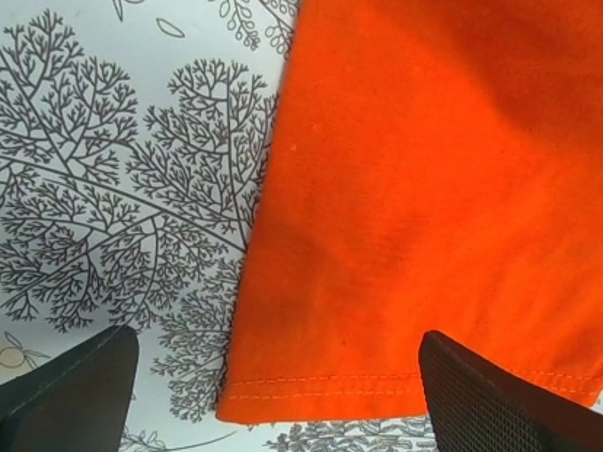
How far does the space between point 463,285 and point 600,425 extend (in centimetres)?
10.5

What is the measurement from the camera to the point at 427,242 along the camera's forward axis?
0.572ft

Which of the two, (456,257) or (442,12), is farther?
(456,257)

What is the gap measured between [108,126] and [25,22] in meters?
0.026

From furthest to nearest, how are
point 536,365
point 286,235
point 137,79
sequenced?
1. point 536,365
2. point 286,235
3. point 137,79

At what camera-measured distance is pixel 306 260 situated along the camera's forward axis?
16.3cm

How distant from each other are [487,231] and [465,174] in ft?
0.077

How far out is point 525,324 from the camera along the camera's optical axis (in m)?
0.206

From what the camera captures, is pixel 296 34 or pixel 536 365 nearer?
pixel 296 34

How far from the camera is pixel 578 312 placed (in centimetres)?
20.9

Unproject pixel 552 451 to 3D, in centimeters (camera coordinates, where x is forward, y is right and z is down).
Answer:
(7.5, 3.4, 3.0)

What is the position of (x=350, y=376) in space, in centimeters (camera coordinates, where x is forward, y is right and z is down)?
(18.4, 1.6, 4.9)

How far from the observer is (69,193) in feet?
0.441

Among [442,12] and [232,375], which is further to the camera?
[232,375]

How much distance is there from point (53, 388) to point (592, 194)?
16.1 centimetres

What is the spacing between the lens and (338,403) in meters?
0.186

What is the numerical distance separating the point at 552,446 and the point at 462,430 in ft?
0.121

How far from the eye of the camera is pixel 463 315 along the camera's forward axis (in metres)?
0.194

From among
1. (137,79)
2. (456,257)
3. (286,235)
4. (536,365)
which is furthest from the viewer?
(536,365)

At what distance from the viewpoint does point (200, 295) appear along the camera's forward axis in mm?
158

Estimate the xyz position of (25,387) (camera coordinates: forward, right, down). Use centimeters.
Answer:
(9.6, -4.9, 2.8)

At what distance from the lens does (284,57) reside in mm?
140
